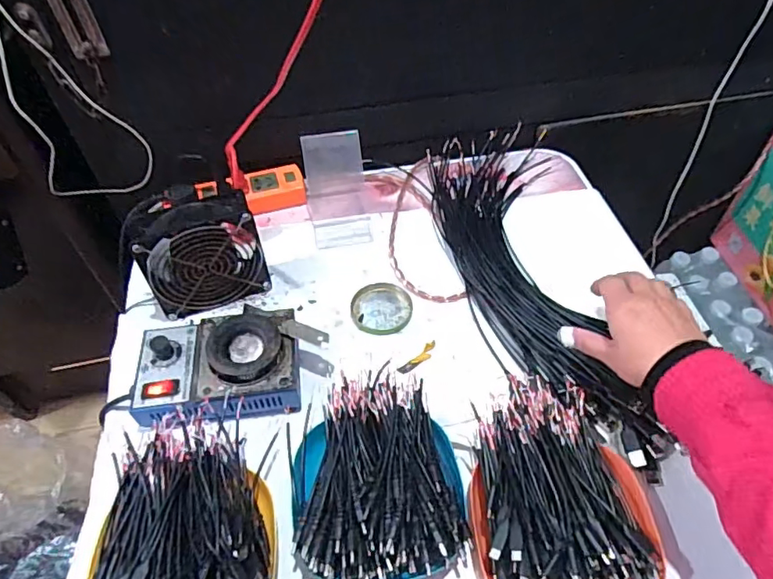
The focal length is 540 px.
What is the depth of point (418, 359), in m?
0.555
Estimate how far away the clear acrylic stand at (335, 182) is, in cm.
65.7
